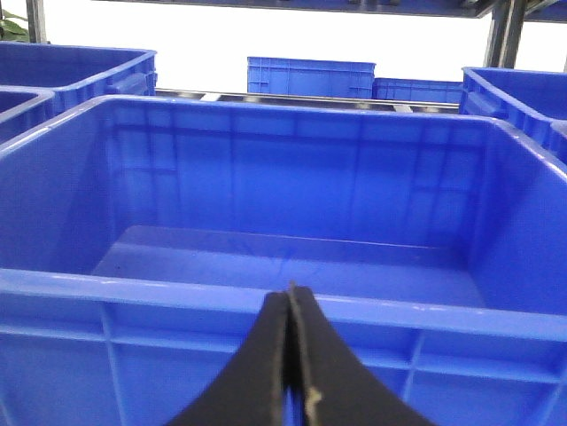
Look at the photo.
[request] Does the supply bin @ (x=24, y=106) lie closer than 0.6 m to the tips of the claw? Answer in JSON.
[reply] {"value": true}
